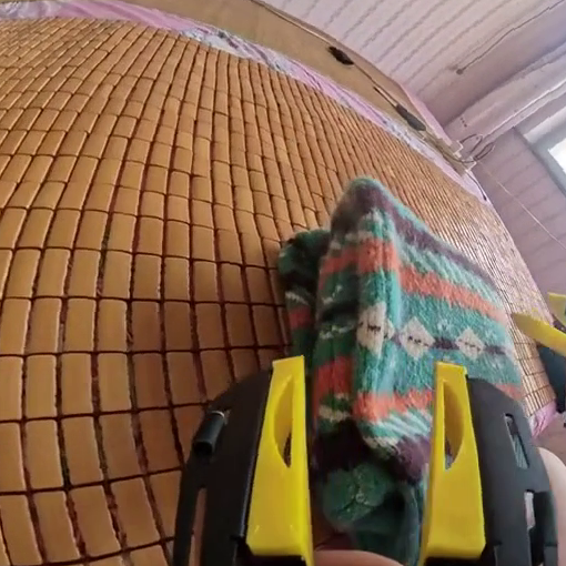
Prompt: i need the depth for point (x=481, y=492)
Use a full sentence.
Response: The distance between the camera and point (x=481, y=492) comes out to 0.051 metres.

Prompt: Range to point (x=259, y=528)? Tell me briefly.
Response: The camera sees point (x=259, y=528) at a depth of 0.057 metres.

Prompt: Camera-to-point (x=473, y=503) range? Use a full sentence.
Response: In this image, the depth of point (x=473, y=503) is roughly 0.049 metres.

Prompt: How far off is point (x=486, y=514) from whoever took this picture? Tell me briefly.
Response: The range from the camera to point (x=486, y=514) is 0.046 metres.

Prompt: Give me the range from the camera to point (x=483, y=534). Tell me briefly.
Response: The camera sees point (x=483, y=534) at a depth of 0.042 metres.

